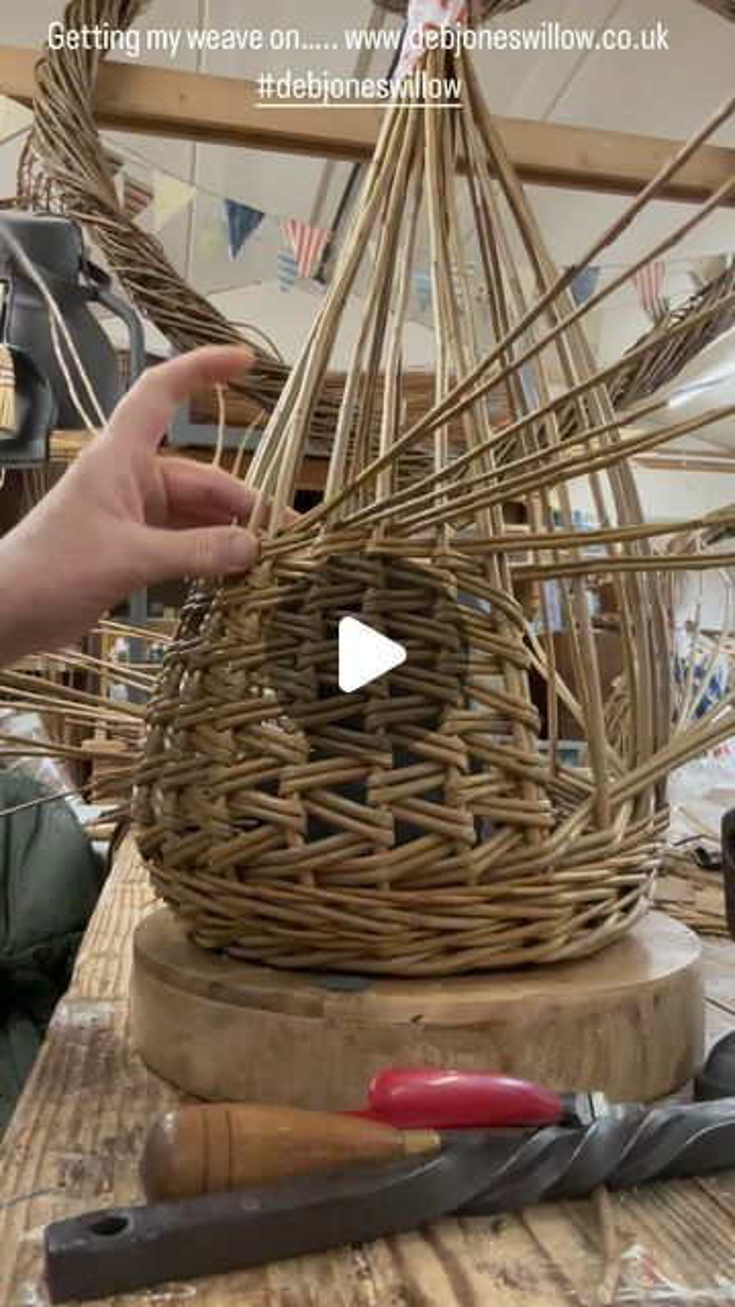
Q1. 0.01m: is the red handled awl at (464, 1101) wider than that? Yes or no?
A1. yes

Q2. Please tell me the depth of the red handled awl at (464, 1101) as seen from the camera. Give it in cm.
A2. 73.7cm

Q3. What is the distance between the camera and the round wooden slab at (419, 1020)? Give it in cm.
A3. 79.8cm

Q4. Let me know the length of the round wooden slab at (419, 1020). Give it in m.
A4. 0.289m

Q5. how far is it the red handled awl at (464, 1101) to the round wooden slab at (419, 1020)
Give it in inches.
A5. 2.7in

